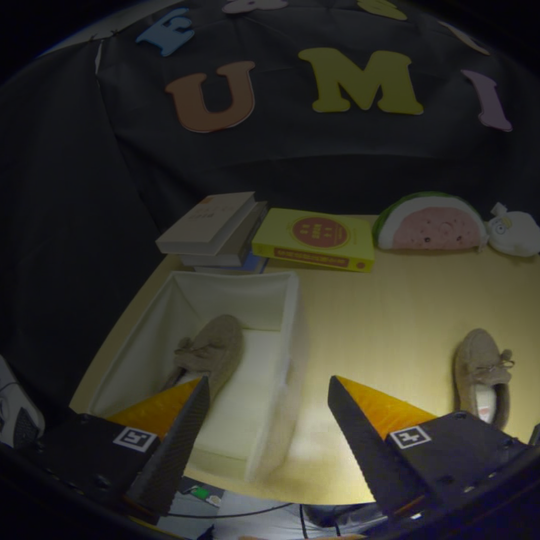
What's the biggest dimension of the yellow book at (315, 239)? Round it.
0.26 metres
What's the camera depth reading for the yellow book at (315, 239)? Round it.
0.52 metres
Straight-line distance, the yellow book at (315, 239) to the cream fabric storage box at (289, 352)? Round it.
0.35 metres
